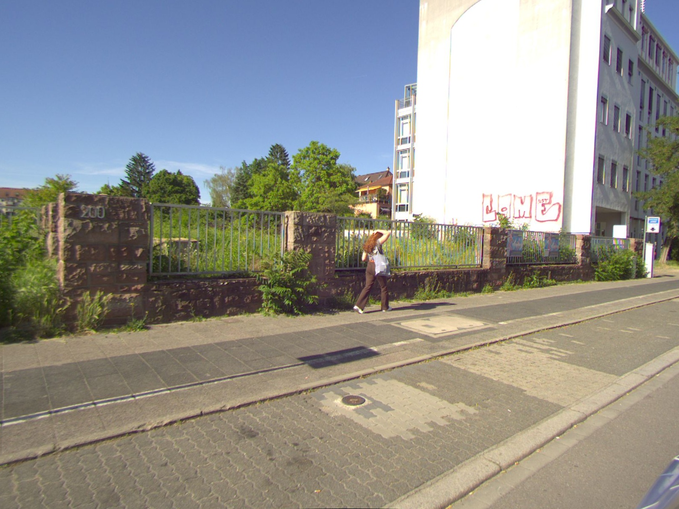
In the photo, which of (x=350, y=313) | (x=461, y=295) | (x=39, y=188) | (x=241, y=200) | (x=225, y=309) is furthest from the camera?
(x=241, y=200)

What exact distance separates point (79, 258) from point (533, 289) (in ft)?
38.8

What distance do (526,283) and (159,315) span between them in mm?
11306

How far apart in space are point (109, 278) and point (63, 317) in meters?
0.72

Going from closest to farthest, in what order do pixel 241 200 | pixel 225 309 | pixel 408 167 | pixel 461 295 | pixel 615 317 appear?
pixel 225 309
pixel 615 317
pixel 461 295
pixel 408 167
pixel 241 200

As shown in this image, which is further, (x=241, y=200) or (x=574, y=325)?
(x=241, y=200)

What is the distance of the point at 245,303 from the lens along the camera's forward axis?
23.9 feet

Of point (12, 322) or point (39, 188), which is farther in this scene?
point (39, 188)

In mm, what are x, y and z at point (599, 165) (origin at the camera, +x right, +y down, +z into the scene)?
(15778, -5222, 25148)

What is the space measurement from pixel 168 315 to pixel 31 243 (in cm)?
371

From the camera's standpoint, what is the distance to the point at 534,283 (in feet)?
45.2

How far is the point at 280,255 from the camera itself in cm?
751

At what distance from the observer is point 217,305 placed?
6.98m

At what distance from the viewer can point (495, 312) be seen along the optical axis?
8341 millimetres

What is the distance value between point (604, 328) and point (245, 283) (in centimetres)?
669

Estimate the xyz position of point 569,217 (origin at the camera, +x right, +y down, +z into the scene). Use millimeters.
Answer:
(14051, -2146, 25332)

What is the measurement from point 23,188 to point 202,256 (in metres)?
19.9

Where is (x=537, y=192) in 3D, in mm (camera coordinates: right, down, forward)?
(12552, -3741, 26248)

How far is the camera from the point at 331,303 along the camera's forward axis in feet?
27.8

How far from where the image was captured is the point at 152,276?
6519 mm

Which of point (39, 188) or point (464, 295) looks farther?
point (39, 188)

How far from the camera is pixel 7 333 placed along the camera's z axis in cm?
527

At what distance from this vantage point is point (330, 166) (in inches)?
2055
